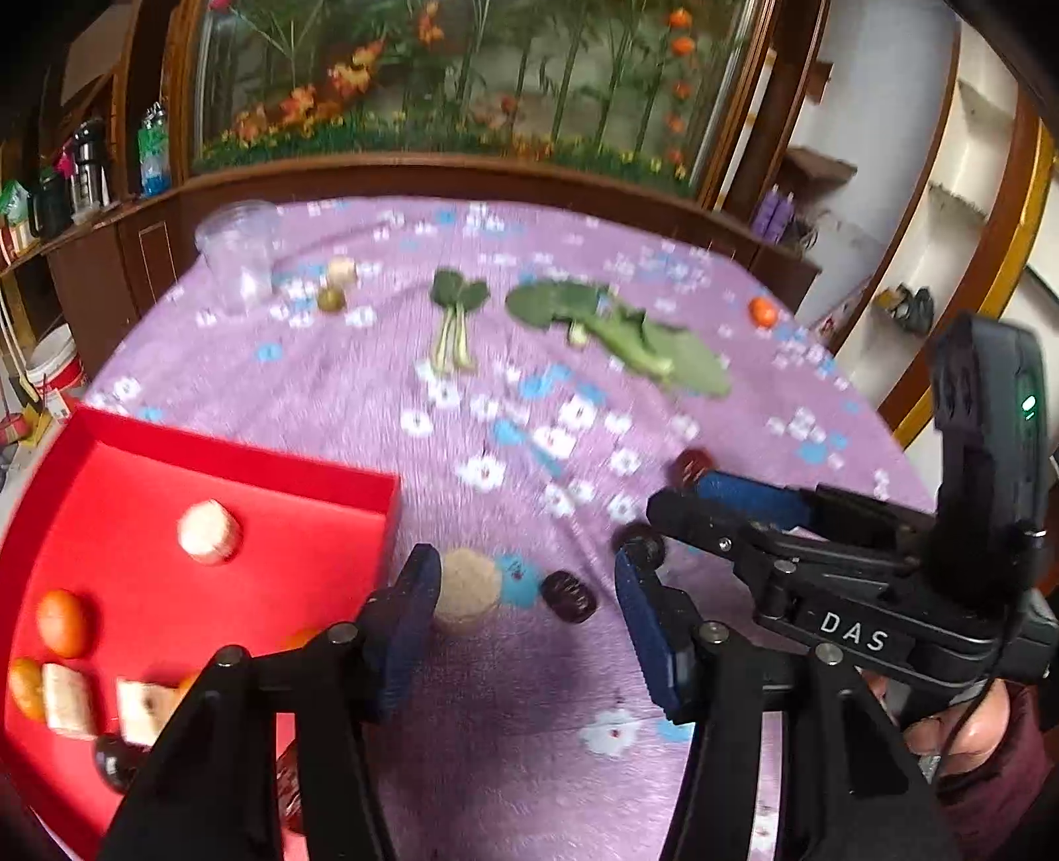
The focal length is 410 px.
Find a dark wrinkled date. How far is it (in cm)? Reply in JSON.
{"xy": [564, 593], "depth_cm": 17.0}
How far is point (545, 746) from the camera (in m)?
0.134
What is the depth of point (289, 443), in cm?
20.5
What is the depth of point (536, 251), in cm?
46.1
